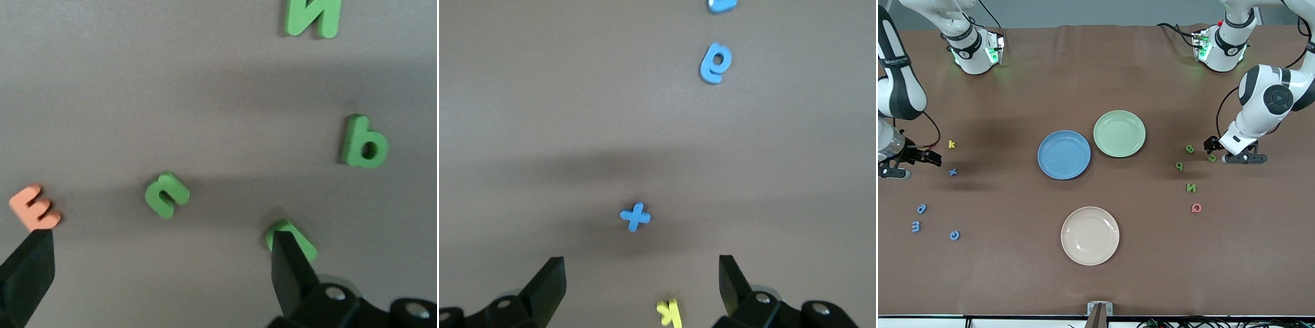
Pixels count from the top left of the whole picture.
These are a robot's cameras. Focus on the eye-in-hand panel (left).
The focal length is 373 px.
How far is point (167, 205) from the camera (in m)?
0.242
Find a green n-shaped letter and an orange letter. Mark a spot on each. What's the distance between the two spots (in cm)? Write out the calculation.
Green n-shaped letter: at (153, 197), depth: about 24.0 cm
Orange letter: at (34, 208), depth: about 24.3 cm
Offset in the image plane: about 7.9 cm
Depth offset = 24.3 - 24.0 = 0.3 cm
Distance = sqrt(offset in the image plane^2 + depth offset^2) = sqrt(7.9^2 + 0.3^2) = 7.9 cm
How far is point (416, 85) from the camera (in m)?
0.231
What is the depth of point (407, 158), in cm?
24.0
